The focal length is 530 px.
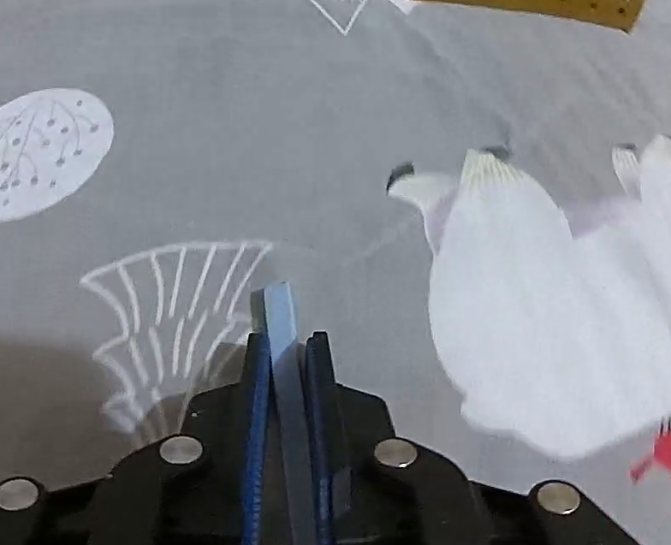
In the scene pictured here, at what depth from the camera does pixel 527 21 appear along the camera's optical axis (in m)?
0.24

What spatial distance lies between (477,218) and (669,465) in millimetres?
102

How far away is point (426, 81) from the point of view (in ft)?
0.64

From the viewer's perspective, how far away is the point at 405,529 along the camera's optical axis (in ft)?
0.22

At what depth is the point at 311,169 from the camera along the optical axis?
16.5 cm

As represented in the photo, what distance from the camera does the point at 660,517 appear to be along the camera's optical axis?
12.1cm

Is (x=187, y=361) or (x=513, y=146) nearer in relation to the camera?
(x=187, y=361)

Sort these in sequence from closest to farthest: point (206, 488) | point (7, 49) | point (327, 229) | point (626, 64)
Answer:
point (206, 488) → point (327, 229) → point (7, 49) → point (626, 64)

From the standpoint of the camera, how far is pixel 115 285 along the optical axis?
13.5 cm

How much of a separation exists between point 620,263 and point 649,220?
0.03 metres

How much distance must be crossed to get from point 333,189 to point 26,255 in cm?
9.5

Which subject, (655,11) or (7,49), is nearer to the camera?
(7,49)

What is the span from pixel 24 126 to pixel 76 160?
29mm

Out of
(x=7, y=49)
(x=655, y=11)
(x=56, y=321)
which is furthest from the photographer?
(x=655, y=11)

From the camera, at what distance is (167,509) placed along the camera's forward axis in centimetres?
6.5

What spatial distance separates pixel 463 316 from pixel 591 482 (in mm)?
61

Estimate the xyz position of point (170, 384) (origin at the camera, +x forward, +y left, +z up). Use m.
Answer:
(0.124, 0.040, -0.028)

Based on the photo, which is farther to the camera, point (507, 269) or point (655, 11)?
point (655, 11)

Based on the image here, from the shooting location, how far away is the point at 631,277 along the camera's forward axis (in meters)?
0.16

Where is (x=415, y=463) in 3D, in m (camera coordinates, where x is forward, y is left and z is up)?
(0.074, -0.012, -0.028)

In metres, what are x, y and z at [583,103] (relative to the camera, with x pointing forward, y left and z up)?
(0.208, -0.111, 0.072)

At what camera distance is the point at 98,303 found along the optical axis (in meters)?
0.13

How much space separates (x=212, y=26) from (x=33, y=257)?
4.78 inches
